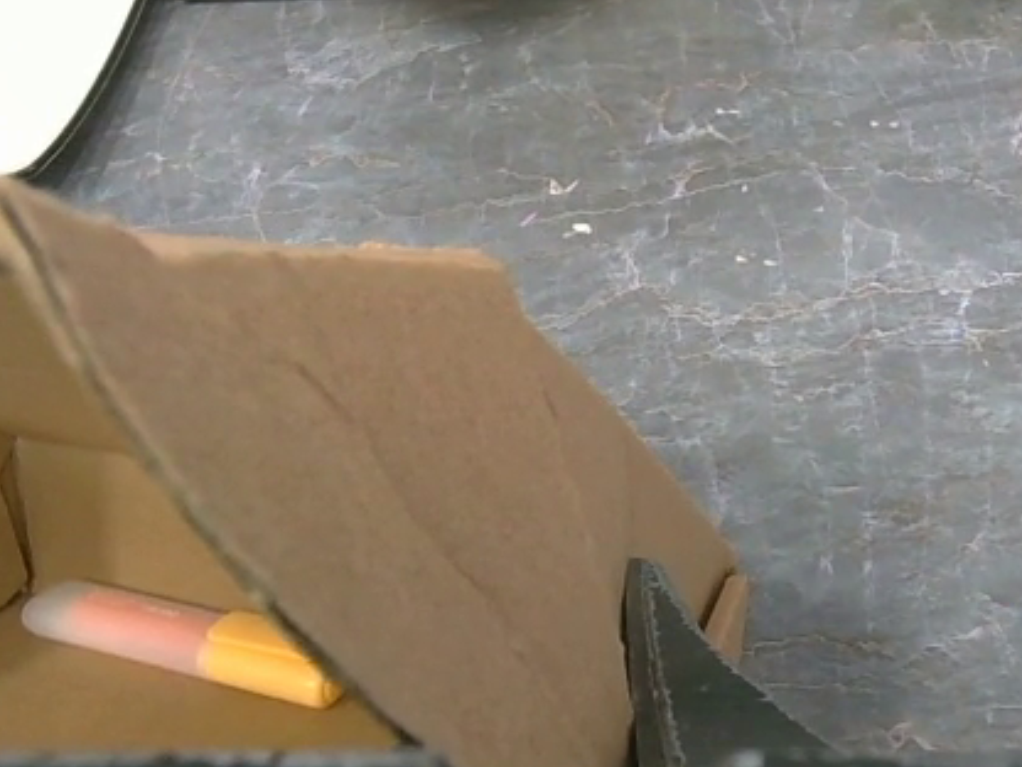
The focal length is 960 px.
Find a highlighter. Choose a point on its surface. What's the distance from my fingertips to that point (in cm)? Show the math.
Where the fingertips would meet: pixel (619, 581), depth: about 14.9 cm
Highlighter: pixel (239, 652), depth: about 29.9 cm
Ahead = object depth - fingertip depth = 29.9 - 14.9 = 15.0 cm
Right of the fingertips: about -12.1 cm
Down from the fingertips: about 4.3 cm
Total distance = sqrt(ahead^2 + right^2 + down^2) = sqrt(15.0^2 + (-12.1)^2 + 4.3^2) = 19.7 cm
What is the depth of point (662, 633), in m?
0.110
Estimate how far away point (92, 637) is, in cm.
31.1
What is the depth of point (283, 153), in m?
0.423
